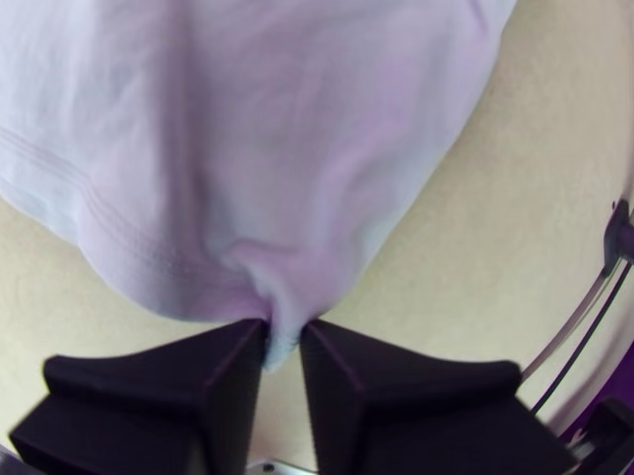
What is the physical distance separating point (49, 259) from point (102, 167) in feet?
0.16

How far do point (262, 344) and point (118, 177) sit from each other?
74 mm

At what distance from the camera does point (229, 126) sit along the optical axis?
8.7 centimetres

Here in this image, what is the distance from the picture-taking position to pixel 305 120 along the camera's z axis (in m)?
0.09

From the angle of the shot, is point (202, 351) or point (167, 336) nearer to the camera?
point (202, 351)

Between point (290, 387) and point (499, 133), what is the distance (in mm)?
145

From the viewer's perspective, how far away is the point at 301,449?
152 millimetres

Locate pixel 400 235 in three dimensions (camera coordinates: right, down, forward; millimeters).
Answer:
(31, -1, 111)

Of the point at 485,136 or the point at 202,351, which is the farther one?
the point at 485,136

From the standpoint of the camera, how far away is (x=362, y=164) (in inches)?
3.76

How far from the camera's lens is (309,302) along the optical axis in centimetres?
10.6

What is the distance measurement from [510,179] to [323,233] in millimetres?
88

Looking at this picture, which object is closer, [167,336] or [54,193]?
[54,193]

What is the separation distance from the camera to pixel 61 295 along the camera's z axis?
3.62 inches

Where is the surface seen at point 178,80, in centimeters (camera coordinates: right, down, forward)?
(-4.1, -4.8, 7.7)

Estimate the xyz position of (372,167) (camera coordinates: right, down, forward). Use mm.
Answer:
(18, -23, 96)

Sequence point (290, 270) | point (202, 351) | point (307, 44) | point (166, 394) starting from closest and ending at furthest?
point (166, 394) → point (202, 351) → point (307, 44) → point (290, 270)

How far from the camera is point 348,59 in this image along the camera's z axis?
0.279 feet

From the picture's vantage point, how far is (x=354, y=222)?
10.2 cm

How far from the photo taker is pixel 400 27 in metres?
0.08

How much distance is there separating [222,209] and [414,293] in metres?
0.08

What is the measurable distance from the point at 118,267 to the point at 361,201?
0.09 metres

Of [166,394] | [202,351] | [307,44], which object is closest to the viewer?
[166,394]
